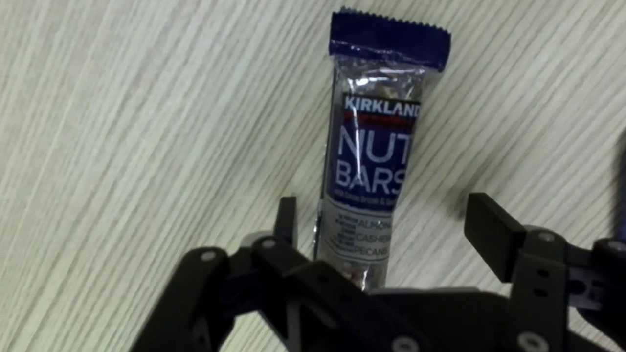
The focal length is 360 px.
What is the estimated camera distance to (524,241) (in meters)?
0.121

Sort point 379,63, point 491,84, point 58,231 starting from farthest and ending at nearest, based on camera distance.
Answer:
1. point 58,231
2. point 491,84
3. point 379,63

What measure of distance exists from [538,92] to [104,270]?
22.6 centimetres

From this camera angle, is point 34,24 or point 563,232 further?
point 563,232

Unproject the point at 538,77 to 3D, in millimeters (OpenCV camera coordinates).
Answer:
(98, -44, 157)

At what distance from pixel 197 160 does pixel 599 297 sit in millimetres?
162

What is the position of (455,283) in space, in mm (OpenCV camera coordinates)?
(72, 55, 184)

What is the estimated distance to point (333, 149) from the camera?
0.150 metres

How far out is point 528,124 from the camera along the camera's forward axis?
0.534 feet

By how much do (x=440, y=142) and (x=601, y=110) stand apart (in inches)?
2.81

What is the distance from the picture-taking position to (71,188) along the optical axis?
0.572 ft

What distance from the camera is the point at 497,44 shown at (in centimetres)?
15.4

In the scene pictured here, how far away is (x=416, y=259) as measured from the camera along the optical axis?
18.1 centimetres

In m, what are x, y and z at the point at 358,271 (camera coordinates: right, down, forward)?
(0.019, 0.042, 0.158)

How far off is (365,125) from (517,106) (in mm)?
75

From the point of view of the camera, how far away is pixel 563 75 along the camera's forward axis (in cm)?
15.7

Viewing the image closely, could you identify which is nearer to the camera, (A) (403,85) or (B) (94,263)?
(A) (403,85)

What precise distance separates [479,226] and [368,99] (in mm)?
71

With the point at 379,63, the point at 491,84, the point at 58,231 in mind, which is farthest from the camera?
the point at 58,231

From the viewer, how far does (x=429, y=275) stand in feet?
0.601

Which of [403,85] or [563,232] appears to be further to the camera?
[563,232]

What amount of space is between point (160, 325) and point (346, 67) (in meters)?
0.107

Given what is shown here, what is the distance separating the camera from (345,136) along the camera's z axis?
5.64 inches
